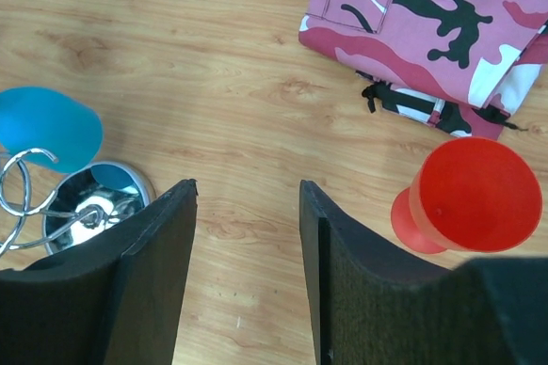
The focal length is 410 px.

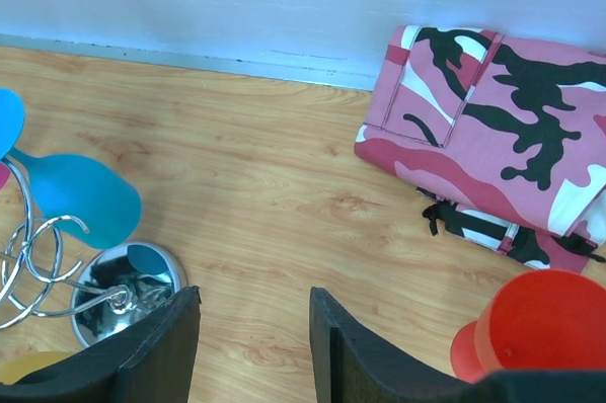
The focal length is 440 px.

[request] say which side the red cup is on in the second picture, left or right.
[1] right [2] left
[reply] 1
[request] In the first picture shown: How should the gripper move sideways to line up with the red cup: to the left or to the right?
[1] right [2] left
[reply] 1
